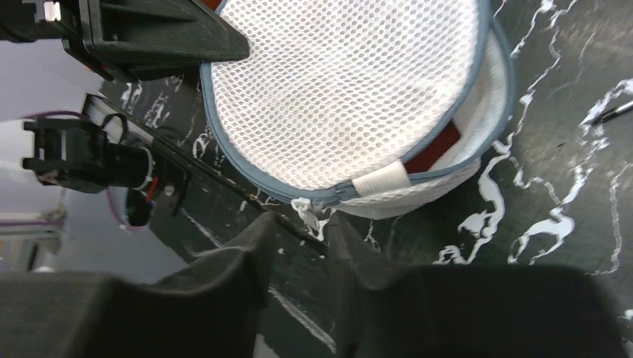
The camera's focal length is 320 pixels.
<question>Checking: how far is the point at (615, 233) from my camera right now?
a) 0.565 m
b) 0.334 m
c) 0.197 m</question>
<answer>c)</answer>
<question>Of the point at (466, 70) and the point at (366, 51), which sits deeper in the scene?
a) the point at (366, 51)
b) the point at (466, 70)</question>
<answer>a)</answer>
<question>Judging by depth only, is the point at (472, 236) nearer to the viewer than the point at (238, 120)?
a) Yes
b) No</question>
<answer>b)</answer>
<question>Of the point at (77, 216) and the point at (145, 47), is the latter farther from the camera?
a) Yes
b) No</question>
<answer>b)</answer>
